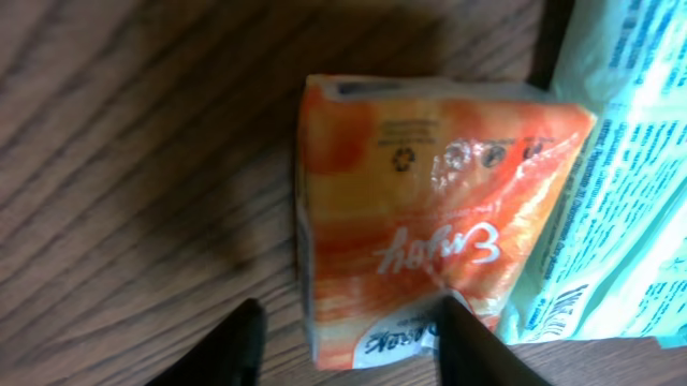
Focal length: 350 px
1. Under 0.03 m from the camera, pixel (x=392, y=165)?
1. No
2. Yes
1.
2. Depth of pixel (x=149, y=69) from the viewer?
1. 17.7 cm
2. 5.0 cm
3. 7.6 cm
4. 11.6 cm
3.
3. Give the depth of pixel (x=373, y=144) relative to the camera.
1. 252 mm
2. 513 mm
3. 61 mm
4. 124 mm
3.
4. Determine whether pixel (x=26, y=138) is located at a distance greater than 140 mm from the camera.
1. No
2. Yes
1.
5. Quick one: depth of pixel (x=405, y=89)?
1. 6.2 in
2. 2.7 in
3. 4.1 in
2.
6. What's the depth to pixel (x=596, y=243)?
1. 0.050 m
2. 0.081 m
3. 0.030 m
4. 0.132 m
2.
